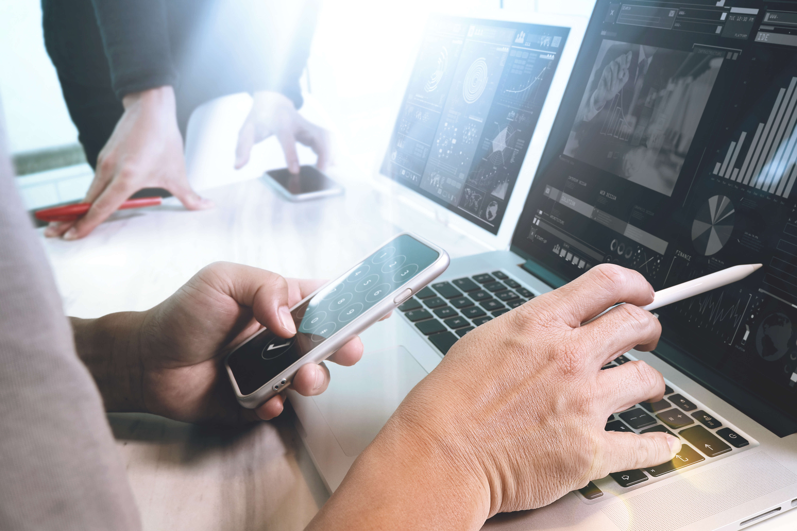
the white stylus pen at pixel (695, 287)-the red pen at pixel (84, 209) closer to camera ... white stylus pen
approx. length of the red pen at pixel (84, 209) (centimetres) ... 13.3
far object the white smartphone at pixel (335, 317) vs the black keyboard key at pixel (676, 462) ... white smartphone
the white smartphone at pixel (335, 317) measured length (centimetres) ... 14.1
